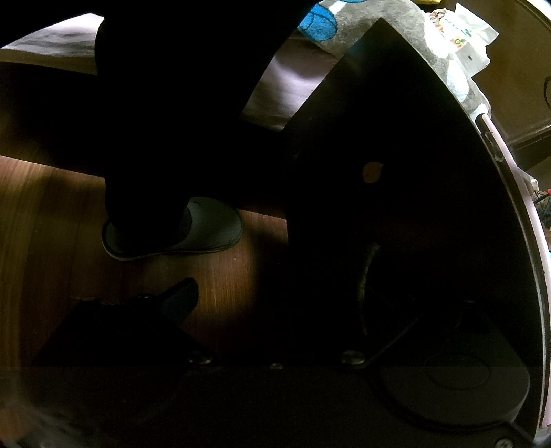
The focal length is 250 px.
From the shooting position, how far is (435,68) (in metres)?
0.278

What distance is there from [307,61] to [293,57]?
0.019 metres

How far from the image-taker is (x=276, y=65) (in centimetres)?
28.1

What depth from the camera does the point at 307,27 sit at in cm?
24.0

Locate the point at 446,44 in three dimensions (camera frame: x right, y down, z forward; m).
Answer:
(0.277, -0.285, 0.265)

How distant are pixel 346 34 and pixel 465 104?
276 mm

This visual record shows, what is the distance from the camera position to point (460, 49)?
0.295 metres

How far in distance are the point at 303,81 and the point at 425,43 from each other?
19.6 cm

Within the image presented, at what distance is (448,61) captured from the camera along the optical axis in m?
0.275

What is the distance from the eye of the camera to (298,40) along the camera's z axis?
0.260 m

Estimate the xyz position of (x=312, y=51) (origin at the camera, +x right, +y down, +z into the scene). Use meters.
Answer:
(0.051, -0.217, 0.271)

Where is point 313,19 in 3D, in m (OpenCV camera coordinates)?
(0.049, -0.241, 0.232)

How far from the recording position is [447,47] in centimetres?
26.7

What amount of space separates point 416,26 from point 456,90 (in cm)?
14.8

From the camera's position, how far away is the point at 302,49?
269 millimetres

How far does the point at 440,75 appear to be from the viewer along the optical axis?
0.287 metres
